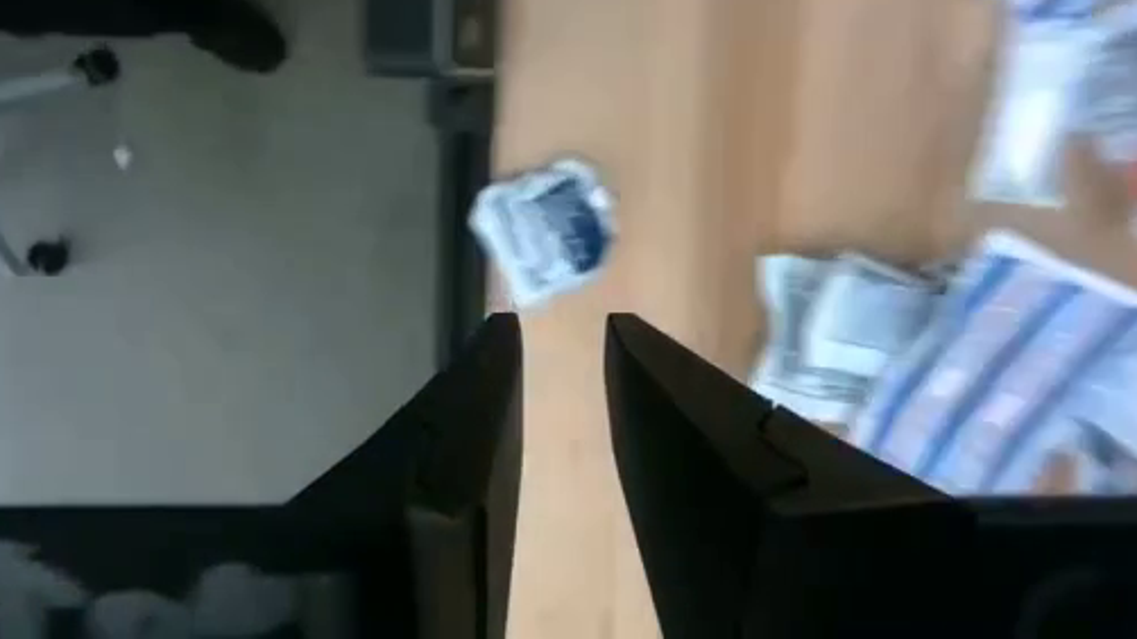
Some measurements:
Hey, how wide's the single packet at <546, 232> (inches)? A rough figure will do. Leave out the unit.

2

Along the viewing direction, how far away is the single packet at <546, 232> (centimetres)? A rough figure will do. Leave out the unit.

25

